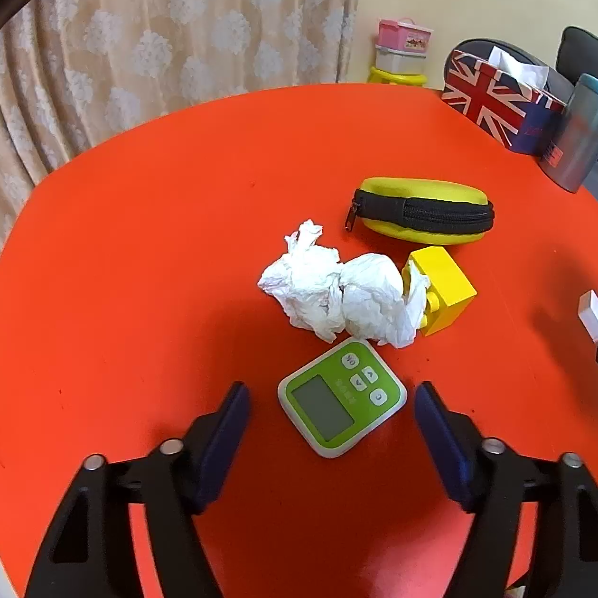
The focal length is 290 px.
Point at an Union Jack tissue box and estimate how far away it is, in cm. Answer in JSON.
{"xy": [520, 115], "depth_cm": 23.4}
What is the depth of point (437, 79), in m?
1.064
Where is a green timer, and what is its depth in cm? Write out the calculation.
Pixel: (347, 391)
Opposite edges: (313, 360), (369, 431)
Size in the image = sqrt((369 - 313)^2 + (431 - 360)^2) = 90 px
Actual size: about 3.9 cm
Depth = focal length * actual size / size in the image = 290 * 3.9 / 90 = 12.6 cm
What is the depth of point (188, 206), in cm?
18.0
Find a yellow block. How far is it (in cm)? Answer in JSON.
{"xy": [449, 292], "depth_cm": 12.1}
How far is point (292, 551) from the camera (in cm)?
9.0
